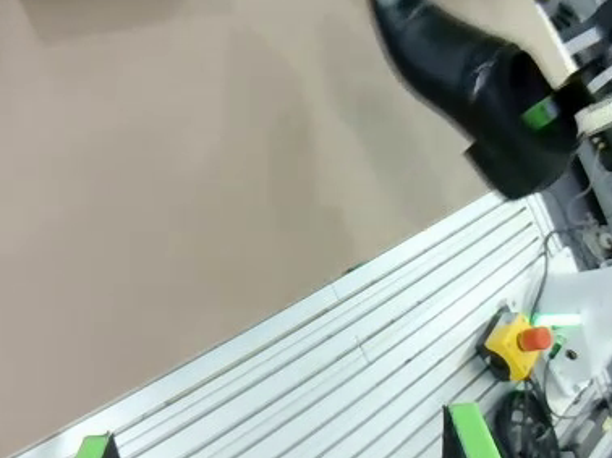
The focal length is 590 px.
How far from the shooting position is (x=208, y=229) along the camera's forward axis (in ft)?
1.710

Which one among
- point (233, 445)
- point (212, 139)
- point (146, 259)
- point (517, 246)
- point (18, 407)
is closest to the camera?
point (18, 407)

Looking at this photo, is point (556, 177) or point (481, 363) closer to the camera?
point (556, 177)

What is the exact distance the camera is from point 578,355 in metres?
0.910

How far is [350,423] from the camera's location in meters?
0.715

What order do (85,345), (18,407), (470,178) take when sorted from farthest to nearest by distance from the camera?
(470,178) > (85,345) > (18,407)

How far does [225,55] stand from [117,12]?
11.9 cm

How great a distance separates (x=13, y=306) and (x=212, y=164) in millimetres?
223

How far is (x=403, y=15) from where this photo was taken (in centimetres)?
52.8

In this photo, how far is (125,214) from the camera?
0.481 metres

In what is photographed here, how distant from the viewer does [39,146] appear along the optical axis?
453 mm

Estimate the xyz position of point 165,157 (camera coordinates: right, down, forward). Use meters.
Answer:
(-0.125, -0.065, 0.515)

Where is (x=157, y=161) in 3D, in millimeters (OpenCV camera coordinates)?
(-131, -61, 510)

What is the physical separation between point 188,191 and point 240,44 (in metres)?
0.179

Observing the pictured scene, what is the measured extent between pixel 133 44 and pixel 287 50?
0.575ft

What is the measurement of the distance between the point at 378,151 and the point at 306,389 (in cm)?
29.4

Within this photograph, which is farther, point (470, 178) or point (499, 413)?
point (499, 413)

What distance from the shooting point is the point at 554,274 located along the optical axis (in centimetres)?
97.4

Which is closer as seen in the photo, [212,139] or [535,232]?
[212,139]

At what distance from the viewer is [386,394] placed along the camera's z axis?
0.756 meters

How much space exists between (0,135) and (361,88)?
0.402m

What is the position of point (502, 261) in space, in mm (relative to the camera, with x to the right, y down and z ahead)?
(330, 51, 949)

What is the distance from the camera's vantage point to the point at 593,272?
2.966 ft
